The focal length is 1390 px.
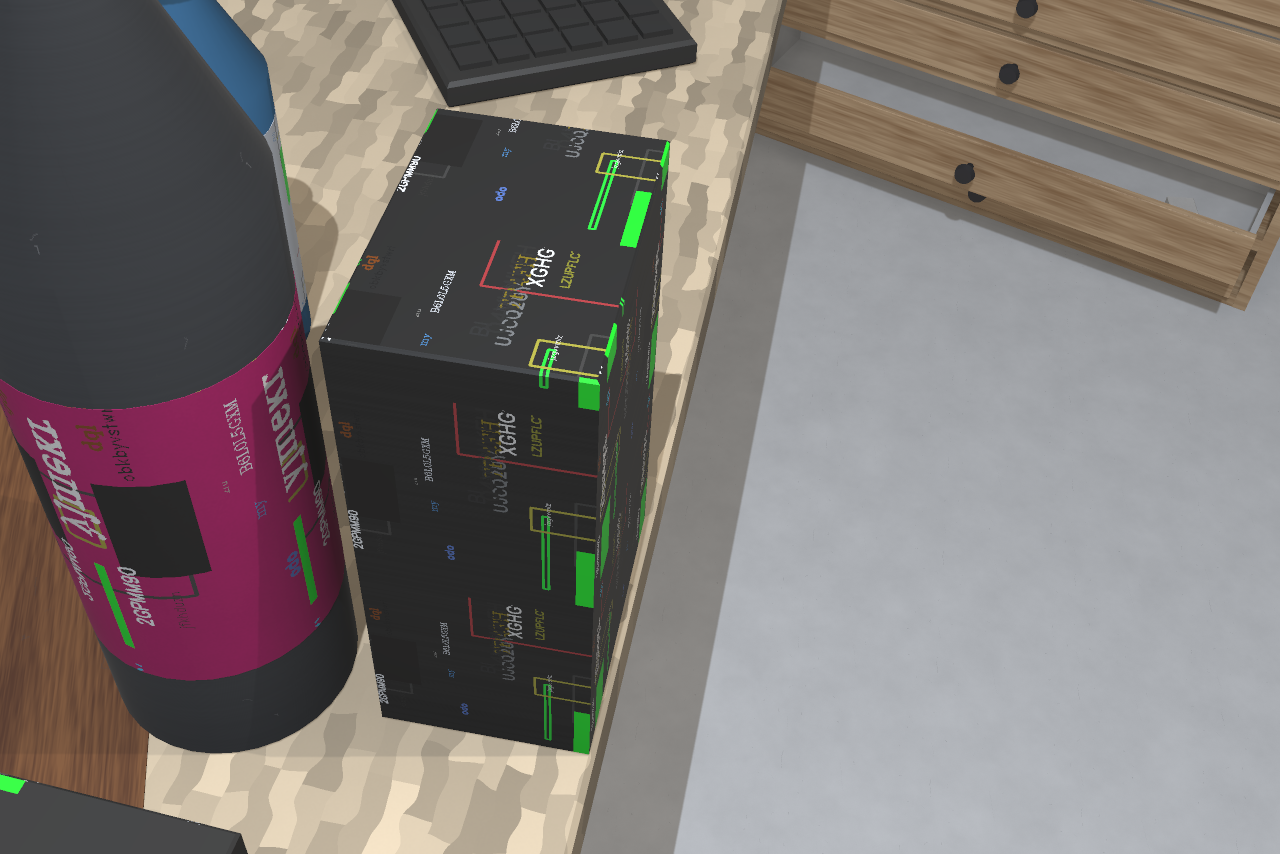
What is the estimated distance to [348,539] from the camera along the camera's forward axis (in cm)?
48.6

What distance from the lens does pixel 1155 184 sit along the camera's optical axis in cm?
194.0

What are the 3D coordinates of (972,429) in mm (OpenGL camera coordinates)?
(421, -3, -1761)

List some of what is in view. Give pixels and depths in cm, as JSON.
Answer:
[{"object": "box", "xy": [501, 420], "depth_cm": 32.9}]

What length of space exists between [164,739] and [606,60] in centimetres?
40.0

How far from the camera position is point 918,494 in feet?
5.52

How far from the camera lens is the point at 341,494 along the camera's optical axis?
500mm

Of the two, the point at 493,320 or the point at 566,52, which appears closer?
the point at 493,320

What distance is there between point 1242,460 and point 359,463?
5.313ft

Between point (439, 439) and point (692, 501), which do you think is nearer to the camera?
point (439, 439)

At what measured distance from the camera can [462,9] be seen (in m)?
0.71

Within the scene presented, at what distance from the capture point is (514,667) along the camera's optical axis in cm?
40.3

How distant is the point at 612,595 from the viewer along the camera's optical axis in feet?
1.39

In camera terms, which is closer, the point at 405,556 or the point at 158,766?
the point at 405,556

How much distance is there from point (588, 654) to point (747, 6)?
0.47 meters

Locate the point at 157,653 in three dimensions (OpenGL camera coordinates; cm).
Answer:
(-13.4, -6.3, -38.8)

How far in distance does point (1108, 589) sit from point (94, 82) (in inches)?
58.51

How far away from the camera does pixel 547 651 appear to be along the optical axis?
0.39 meters
